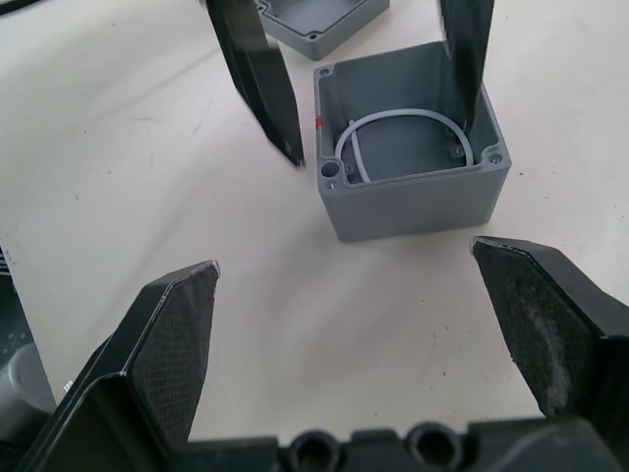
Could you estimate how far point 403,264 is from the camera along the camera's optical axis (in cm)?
16.4

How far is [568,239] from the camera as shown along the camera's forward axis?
15.7cm

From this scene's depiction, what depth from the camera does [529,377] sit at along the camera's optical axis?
0.077 m

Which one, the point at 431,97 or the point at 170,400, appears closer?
the point at 170,400

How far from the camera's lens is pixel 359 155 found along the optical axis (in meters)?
0.180

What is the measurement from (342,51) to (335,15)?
0.124 feet

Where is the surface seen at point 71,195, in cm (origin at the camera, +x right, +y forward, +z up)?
(-14.9, 23.2, 2.5)

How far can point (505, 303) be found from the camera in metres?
0.087

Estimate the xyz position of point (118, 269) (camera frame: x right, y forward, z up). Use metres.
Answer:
(-0.102, 0.198, -0.017)

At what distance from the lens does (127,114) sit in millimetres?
259

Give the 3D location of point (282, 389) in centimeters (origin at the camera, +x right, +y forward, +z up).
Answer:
(-1.2, 14.6, -5.9)

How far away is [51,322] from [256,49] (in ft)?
0.543

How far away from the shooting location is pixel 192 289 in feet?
0.284

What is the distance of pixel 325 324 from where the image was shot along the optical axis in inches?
6.15

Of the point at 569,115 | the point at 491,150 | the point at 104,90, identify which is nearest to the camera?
the point at 491,150

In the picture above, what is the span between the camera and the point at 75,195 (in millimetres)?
231

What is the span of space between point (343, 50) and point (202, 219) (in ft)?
0.477

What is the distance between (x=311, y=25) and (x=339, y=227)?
6.87 inches

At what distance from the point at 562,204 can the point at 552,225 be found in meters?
0.013

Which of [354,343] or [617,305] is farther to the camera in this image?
[354,343]

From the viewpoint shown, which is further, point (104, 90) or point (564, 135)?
point (104, 90)

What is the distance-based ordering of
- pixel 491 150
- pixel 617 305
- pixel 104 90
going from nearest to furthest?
pixel 617 305 < pixel 491 150 < pixel 104 90

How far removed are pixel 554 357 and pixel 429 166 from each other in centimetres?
12.5
